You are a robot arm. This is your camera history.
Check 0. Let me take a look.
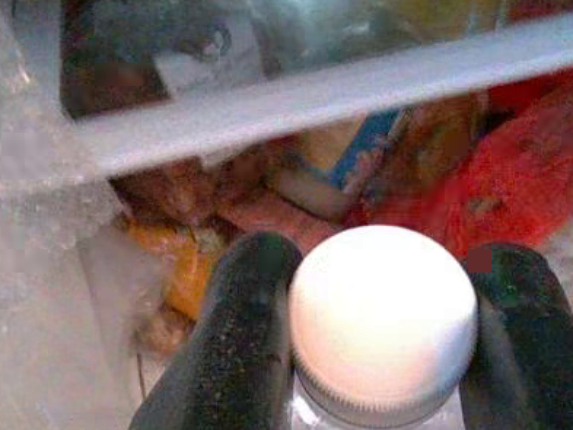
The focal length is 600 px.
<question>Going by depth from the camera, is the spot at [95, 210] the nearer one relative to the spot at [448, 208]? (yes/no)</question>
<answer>Yes.</answer>
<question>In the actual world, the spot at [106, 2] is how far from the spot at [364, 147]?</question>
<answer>19.9 cm.</answer>
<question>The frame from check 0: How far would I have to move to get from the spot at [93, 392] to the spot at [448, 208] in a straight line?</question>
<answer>26.5 cm.</answer>
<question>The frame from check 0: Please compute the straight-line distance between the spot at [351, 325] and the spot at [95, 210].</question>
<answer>21.3 cm.</answer>
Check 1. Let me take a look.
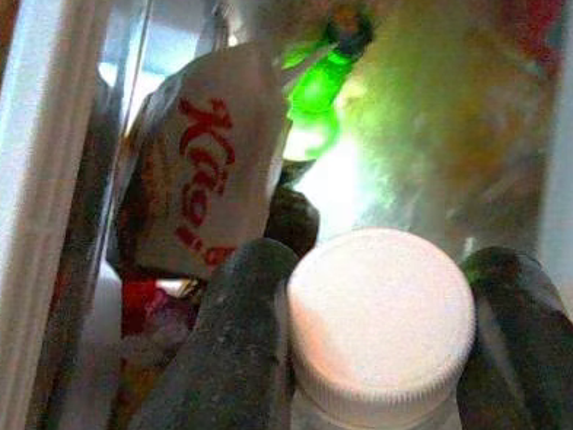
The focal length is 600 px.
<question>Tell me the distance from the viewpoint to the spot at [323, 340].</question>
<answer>7.9 cm.</answer>
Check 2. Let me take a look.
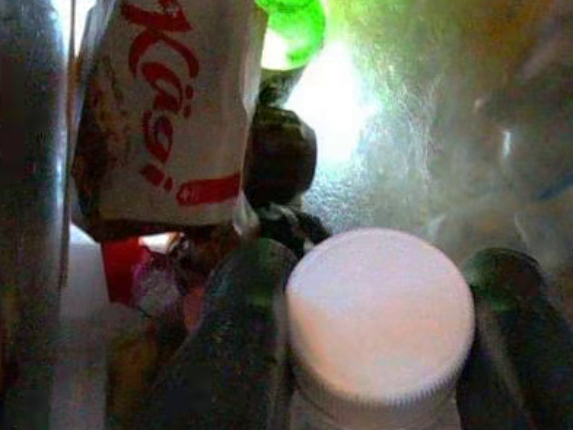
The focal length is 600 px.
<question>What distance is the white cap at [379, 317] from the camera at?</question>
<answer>8.4 cm.</answer>
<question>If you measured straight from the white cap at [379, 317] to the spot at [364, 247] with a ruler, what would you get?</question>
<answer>1.3 cm.</answer>
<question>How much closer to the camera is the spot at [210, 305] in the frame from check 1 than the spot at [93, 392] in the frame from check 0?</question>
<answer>25.6 cm.</answer>
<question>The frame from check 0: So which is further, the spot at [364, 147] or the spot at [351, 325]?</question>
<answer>The spot at [364, 147].</answer>
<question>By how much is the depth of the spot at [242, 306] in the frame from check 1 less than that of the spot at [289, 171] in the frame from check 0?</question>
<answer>36.9 cm.</answer>
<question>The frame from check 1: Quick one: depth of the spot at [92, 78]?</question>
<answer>15.1 cm.</answer>
